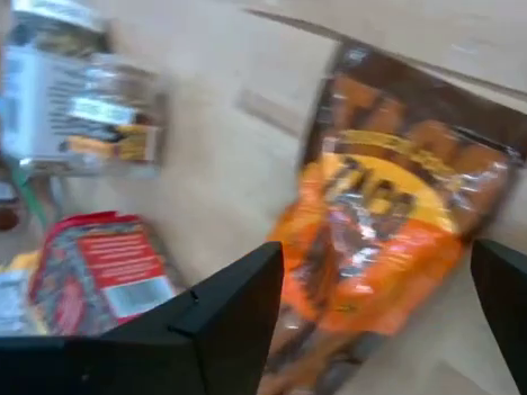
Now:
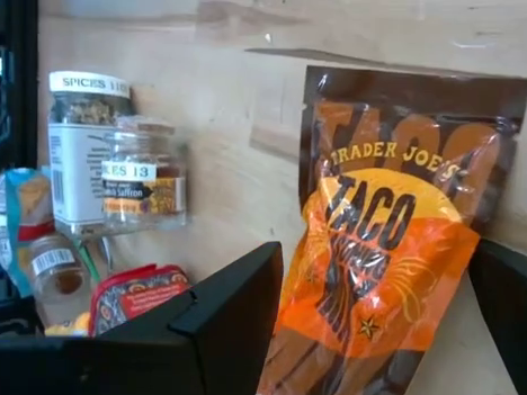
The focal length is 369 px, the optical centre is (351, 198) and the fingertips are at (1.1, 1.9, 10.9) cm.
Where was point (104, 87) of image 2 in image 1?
[77, 17]
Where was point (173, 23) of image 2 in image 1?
out of view
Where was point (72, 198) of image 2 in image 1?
[30, 130]
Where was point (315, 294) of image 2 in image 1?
[295, 260]
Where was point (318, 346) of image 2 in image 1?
[291, 309]
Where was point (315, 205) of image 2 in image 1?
[312, 176]
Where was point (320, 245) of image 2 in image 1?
[310, 216]
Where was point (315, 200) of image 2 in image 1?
[313, 172]
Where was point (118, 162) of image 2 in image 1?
[91, 101]
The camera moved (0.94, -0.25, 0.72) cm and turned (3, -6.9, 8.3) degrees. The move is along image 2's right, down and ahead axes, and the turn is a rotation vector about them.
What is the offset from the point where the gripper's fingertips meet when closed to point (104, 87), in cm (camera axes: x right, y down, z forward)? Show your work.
Same point in image 1: (77, 17)
Lens distortion: small
With the camera's turn undone = (77, 17) rotated by (-3, 6.9, -8.3) degrees = (126, 87)
Shift in x = 126 − 104 = 22 px
Pixels from centre = 126 − 351 = -225 px
Depth = (focal length × move right − pixels from centre × move ahead) ÷ shift = (369 × 0.94 − (-225) × 0.72) ÷ 22 = (346.86 − (-162)) ÷ 22 = 508.86 ÷ 22 = 23.1 cm
Right of the camera ≈ -15.7 cm
Down from the camera ≈ -7.1 cm
From the fingertips = (right, down, depth) − fingertips = (-15.7, -7.1, 23.1) − (1.1, 1.9, 10.9) = (-16.8, -9.0, 12.2) cm
Is that point where the fingertips would close? no
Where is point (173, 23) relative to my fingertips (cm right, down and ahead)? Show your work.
Same point in image 1: out of view, so can't triangulate
Depth by eye ≈ 21.5 cm
Right of the camera ≈ -10.5 cm
Down from the camera ≈ -10.3 cm
From the fingertips = (right, down, depth) − fingertips = (-10.5, -10.3, 21.5) − (1.1, 1.9, 10.9) = (-11.6, -12.2, 10.6) cm
Is that point where the fingertips would close? no
